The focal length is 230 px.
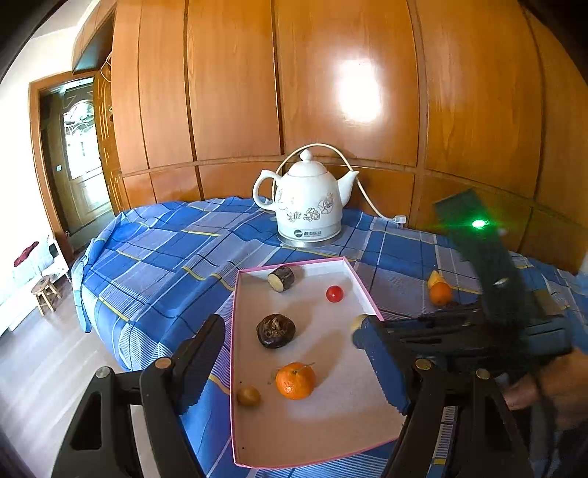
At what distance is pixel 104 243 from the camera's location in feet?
1.86

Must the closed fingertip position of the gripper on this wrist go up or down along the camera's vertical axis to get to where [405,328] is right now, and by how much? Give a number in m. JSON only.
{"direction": "down", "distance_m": 0.030}

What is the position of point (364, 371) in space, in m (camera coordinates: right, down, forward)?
(0.085, 0.134, 0.232)

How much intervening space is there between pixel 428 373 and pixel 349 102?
59.3 centimetres

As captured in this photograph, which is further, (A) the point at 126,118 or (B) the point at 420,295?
(A) the point at 126,118

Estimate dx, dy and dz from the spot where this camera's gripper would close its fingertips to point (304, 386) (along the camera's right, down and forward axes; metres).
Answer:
(0.012, 0.093, 0.066)

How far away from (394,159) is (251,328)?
1.662 ft

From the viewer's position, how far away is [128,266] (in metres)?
0.47

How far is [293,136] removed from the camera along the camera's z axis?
57.5 cm

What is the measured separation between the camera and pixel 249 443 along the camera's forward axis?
0.17 metres

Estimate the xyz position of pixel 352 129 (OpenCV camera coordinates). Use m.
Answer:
(0.154, -0.324, 0.497)

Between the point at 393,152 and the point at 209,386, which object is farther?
the point at 393,152

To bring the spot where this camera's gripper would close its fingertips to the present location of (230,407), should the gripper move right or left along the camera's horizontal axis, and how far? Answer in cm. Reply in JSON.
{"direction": "left", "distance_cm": 5.8}

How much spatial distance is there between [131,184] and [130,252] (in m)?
0.81

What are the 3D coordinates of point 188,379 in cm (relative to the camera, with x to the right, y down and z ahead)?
(-3.9, 4.6, 6.8)

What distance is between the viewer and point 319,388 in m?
0.22

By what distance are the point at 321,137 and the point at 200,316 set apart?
518mm

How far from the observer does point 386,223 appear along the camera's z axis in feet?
1.86

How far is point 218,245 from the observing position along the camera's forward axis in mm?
484

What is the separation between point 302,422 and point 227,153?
75.9 centimetres

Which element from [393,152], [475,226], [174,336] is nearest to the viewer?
[475,226]

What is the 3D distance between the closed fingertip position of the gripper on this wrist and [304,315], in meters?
0.19

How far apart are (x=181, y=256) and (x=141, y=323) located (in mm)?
219

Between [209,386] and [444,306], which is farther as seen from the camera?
[444,306]

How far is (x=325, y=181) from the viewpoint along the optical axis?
437 mm

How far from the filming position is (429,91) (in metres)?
0.35

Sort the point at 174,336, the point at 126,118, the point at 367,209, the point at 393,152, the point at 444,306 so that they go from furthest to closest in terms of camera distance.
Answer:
the point at 126,118, the point at 367,209, the point at 393,152, the point at 444,306, the point at 174,336
